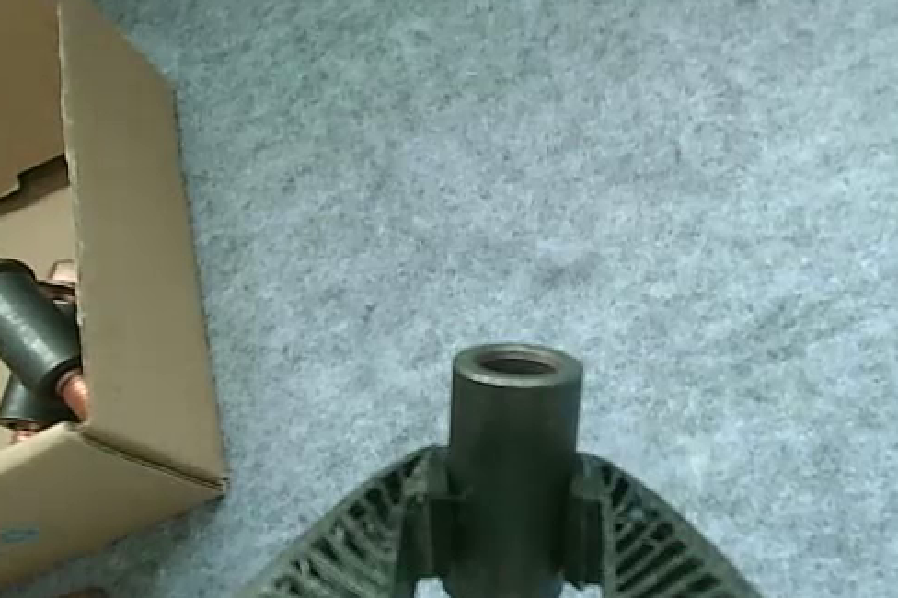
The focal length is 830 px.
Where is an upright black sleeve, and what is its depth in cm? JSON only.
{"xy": [512, 446], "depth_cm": 11.2}
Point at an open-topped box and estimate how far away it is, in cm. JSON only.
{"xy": [118, 241], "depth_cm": 20.5}
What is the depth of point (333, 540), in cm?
9.9
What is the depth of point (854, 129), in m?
0.20
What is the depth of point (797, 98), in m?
0.21
